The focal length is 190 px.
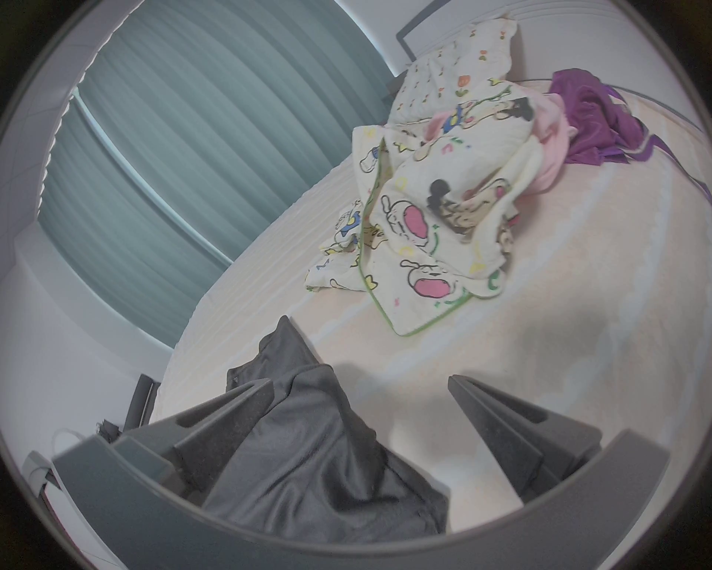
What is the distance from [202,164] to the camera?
93.1 cm

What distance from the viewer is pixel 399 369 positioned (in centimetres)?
12.8

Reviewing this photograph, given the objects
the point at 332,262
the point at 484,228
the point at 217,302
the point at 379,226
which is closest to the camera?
the point at 484,228

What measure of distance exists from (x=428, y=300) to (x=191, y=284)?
1.95 m

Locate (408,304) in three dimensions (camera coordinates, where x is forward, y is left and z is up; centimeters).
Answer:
(14.5, -4.1, -1.5)

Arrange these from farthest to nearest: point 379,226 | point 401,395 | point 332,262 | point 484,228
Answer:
point 332,262 → point 379,226 → point 401,395 → point 484,228

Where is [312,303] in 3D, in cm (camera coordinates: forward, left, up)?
(24.3, 5.5, -2.3)

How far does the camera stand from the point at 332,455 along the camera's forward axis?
0.10 m

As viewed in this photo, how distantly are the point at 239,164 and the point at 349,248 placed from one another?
4.314 ft

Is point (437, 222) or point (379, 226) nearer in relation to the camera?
point (437, 222)

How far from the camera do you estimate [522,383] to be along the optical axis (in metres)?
0.08

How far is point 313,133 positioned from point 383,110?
512 mm

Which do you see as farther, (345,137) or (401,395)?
(345,137)

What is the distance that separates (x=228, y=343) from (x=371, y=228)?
36.4 centimetres

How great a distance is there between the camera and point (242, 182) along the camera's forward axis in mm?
1088

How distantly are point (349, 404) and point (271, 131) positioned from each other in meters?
1.44

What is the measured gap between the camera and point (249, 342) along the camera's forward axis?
291 millimetres

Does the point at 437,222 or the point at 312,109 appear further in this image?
the point at 312,109

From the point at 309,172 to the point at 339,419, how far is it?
4.572ft

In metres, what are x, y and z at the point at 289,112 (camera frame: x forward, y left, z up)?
(0.910, 0.410, 1.079)

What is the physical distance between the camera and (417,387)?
0.11m

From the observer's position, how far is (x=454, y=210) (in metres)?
0.10

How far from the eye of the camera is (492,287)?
0.360ft
